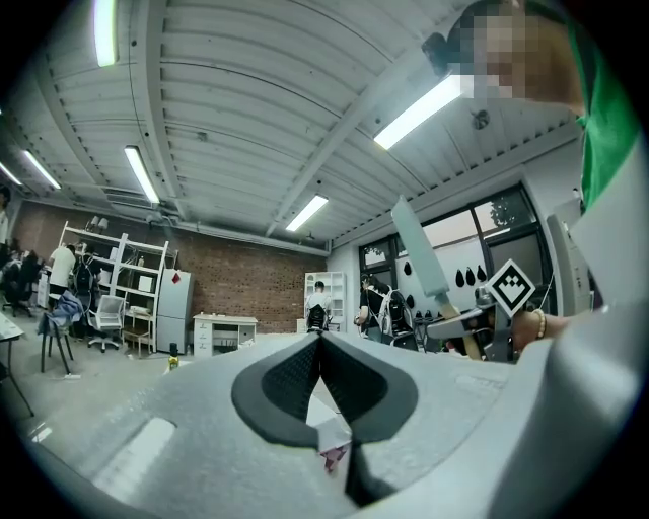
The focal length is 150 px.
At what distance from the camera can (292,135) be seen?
1.468 metres

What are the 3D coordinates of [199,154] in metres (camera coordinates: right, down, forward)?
(-1.666, -1.388, 1.518)

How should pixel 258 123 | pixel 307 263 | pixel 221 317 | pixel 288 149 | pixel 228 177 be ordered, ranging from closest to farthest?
pixel 258 123 → pixel 288 149 → pixel 228 177 → pixel 221 317 → pixel 307 263

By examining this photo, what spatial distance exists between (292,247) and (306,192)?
5.807 feet

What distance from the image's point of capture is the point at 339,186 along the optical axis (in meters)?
2.308

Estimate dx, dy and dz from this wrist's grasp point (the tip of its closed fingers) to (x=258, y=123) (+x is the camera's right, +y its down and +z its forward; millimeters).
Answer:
(-700, -1498, 1166)

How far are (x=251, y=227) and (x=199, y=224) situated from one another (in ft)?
4.118

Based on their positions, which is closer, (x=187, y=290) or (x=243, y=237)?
(x=187, y=290)

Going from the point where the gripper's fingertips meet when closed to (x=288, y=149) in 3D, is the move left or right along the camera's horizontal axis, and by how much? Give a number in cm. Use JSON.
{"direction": "left", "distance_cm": 42.6}

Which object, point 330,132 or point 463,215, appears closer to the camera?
point 330,132

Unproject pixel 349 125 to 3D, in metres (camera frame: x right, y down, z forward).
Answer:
(0.255, -1.244, 1.179)

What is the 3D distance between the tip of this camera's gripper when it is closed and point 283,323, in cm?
403.2

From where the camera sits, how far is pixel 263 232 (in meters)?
3.954

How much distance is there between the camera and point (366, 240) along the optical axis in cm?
369.6

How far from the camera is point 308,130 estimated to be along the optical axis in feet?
4.633

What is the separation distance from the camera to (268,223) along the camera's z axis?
3471 millimetres

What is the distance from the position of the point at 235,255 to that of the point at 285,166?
2468 millimetres

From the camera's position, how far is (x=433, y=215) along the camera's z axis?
2.441m

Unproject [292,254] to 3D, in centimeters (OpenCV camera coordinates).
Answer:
(-82.5, -4.9, 420.7)

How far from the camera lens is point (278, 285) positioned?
3806 millimetres

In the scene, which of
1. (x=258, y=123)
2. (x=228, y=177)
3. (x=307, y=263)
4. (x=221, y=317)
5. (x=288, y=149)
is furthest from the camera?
(x=307, y=263)

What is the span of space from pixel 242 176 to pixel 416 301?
12.112 ft

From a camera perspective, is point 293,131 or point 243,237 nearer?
point 293,131

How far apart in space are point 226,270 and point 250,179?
7.095 ft

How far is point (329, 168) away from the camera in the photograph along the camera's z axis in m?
1.967

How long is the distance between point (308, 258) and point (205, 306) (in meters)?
2.909

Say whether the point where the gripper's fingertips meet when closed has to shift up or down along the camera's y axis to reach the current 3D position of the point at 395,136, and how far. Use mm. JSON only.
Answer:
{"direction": "up", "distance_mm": 1146}
